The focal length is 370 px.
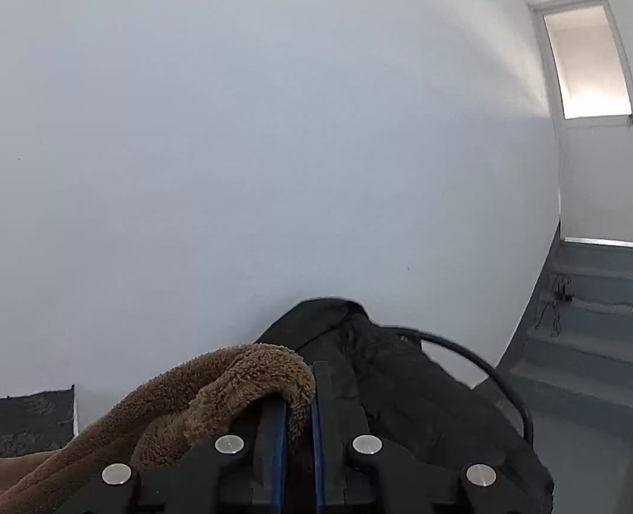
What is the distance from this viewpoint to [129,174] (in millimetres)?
660

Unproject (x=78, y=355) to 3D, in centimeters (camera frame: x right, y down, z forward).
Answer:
(-48.1, 19.7, 61.5)

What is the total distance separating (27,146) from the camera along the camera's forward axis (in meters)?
0.51

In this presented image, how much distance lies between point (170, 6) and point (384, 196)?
0.79 meters

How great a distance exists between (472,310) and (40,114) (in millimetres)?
1609

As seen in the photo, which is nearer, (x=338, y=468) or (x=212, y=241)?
(x=338, y=468)

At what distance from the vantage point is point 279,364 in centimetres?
9.4

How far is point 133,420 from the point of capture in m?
0.10

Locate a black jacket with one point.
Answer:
[417, 410]

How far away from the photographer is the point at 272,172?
0.86m

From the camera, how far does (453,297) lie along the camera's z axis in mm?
1359

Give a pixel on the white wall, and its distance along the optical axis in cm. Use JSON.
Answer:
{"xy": [175, 154], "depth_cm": 71.6}

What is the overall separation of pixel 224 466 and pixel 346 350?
68.7 cm

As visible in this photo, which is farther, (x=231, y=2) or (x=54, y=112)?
(x=231, y=2)

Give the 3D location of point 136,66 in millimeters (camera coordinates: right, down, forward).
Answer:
(-370, -406, 632)

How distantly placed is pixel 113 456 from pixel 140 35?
819mm

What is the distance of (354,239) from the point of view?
40.62 inches

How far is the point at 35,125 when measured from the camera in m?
0.52

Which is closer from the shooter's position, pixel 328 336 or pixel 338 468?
pixel 338 468
